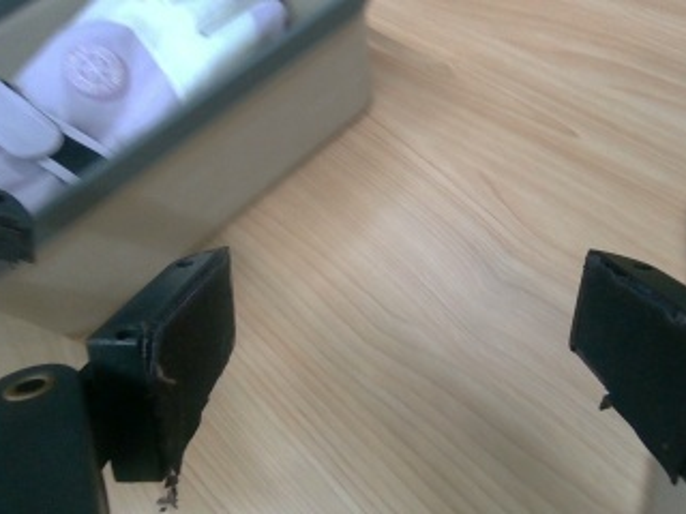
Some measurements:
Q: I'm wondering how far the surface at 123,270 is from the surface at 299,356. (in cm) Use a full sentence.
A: The real-world distance between the surface at 299,356 and the surface at 123,270 is approximately 10.1 cm.
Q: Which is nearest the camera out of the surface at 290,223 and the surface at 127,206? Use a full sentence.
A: Comparing how far the surface at 290,223 and the surface at 127,206 are from the camera, the nearer is the surface at 127,206.
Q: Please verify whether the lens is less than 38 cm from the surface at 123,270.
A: yes
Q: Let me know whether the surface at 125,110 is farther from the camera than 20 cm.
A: yes
